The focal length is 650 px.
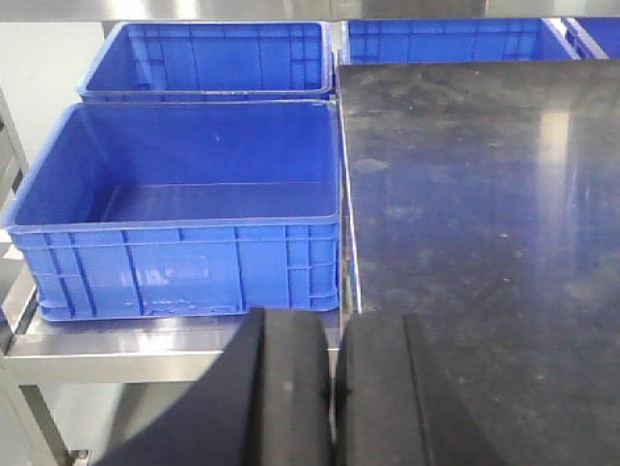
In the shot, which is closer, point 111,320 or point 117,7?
point 117,7

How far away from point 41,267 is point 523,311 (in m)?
0.67

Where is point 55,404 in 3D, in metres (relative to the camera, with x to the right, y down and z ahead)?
(-0.472, 0.319, 1.232)

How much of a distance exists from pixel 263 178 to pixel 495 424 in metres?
0.88

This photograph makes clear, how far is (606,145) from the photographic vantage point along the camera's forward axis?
0.48 m

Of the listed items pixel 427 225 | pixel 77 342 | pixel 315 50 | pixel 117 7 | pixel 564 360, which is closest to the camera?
pixel 564 360

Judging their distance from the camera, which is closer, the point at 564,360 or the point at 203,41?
the point at 564,360

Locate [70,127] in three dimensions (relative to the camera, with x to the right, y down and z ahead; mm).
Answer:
(-373, -165, 1015)

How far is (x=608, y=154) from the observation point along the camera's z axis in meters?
0.48

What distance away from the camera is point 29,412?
0.93 metres

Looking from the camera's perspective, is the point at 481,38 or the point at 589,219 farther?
the point at 481,38

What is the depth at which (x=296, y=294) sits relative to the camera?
2.936ft

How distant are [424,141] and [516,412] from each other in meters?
0.24

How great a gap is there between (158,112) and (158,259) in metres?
0.32

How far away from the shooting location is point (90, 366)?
34.15 inches

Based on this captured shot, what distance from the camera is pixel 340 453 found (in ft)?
0.29

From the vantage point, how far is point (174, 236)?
81.8 centimetres

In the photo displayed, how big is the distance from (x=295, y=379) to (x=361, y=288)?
0.28 meters

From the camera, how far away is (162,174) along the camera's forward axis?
113.4 cm

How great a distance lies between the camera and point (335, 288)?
2.937 feet

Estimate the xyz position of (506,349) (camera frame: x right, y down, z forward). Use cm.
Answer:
(10.1, 6.0, 33.9)

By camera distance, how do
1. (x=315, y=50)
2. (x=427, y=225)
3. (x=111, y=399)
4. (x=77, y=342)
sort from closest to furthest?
1. (x=427, y=225)
2. (x=77, y=342)
3. (x=111, y=399)
4. (x=315, y=50)

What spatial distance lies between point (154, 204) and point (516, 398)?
88.3cm
